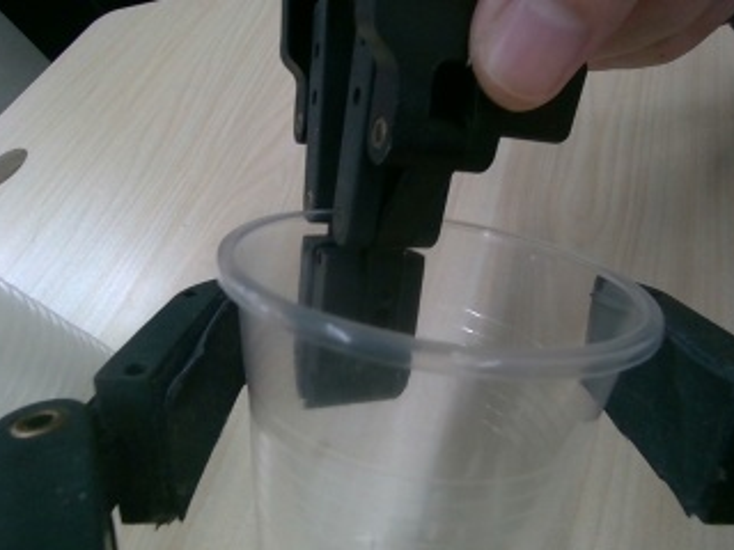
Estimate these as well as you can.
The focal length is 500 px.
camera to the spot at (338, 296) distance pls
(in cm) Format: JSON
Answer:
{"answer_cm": 8.8}
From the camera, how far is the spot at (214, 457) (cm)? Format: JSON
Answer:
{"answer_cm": 19.2}
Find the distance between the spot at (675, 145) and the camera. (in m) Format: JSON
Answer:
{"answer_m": 0.212}
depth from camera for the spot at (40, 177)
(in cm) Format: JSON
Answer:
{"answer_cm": 37.0}
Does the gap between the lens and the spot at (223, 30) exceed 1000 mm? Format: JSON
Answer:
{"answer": false}
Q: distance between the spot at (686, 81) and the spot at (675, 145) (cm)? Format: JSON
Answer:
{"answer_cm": 4.4}
